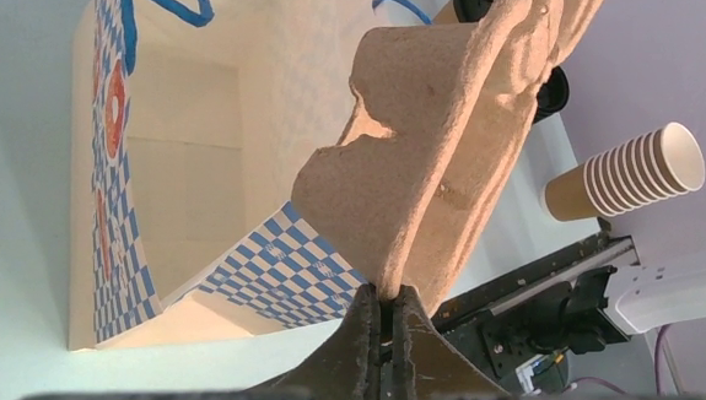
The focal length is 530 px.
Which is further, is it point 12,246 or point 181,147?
point 181,147

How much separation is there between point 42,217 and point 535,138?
659 millimetres

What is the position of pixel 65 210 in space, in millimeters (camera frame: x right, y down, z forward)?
(-234, 9, 451)

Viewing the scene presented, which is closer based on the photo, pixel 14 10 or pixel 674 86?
pixel 14 10

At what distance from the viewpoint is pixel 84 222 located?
1.486 feet

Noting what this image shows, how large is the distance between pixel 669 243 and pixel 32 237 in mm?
866

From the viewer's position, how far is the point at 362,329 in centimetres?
10.4

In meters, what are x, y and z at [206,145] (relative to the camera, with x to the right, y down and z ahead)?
(-0.141, -0.052, 0.530)

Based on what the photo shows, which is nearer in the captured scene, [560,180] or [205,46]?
[205,46]

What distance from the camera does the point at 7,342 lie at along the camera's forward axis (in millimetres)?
406

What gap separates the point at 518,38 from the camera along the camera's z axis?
163mm

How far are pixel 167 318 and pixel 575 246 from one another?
0.619 meters

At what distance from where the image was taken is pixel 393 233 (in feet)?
0.449

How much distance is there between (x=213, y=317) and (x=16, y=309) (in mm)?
143

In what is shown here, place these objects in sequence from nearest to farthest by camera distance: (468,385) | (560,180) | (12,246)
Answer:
(468,385) → (12,246) → (560,180)

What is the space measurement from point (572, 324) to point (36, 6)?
2.071 ft

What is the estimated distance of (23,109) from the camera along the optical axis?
458 millimetres

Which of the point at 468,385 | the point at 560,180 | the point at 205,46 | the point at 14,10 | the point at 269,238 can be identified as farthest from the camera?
the point at 560,180

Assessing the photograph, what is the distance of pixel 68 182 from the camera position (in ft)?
1.505

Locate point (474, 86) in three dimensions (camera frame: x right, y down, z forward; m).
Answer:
(0.030, -0.028, 0.130)

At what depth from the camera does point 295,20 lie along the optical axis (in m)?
0.413

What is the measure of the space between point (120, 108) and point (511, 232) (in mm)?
590

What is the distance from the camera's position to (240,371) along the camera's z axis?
1.593 ft
